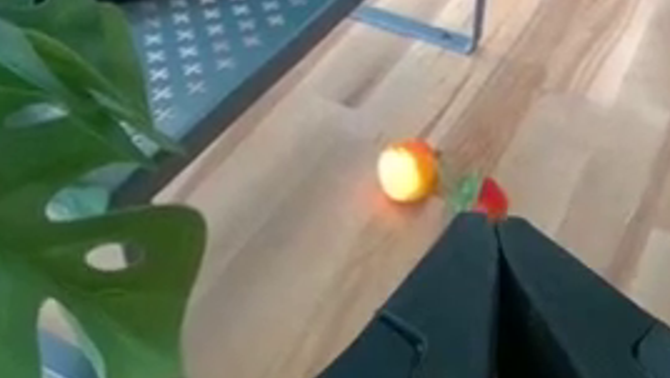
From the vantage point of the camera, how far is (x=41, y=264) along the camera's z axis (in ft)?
0.617

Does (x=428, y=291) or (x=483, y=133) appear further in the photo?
(x=483, y=133)

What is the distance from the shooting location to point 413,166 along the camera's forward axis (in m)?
0.412

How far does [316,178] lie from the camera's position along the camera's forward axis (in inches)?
17.43

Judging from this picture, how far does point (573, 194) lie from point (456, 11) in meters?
0.185

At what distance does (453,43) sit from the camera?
53.0 cm

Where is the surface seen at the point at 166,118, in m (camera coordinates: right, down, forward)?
(-0.054, -0.023, 0.267)

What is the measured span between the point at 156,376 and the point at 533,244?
0.454 feet

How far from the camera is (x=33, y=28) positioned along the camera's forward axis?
0.707ft

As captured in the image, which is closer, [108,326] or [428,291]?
[428,291]

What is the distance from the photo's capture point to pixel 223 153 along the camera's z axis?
45.8cm

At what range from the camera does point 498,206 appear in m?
0.412

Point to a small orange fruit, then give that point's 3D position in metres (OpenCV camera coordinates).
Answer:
(406, 176), at (0.037, -0.007, 0.414)

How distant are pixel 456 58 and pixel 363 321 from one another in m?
0.217

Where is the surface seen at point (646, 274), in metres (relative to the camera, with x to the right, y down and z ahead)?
(0.153, 0.042, 0.387)

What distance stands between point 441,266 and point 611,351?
0.96 inches

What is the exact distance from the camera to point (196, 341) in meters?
0.369
